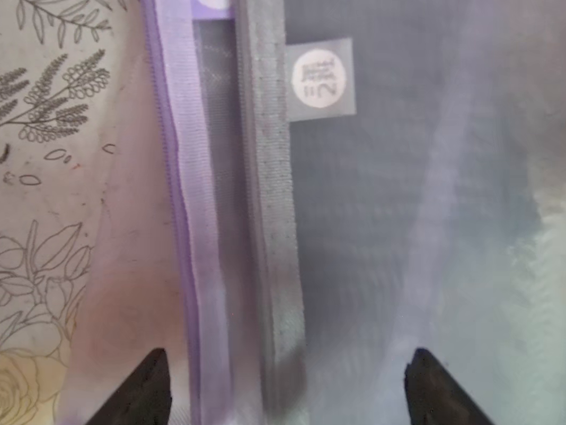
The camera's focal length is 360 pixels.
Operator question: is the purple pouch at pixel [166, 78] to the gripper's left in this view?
yes
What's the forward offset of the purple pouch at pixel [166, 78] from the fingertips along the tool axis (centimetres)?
3.7 cm
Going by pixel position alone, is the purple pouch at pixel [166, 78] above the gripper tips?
yes
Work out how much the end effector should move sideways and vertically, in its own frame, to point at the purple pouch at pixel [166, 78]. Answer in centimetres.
left 3.6 cm, then up 6.2 cm
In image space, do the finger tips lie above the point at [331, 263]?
no
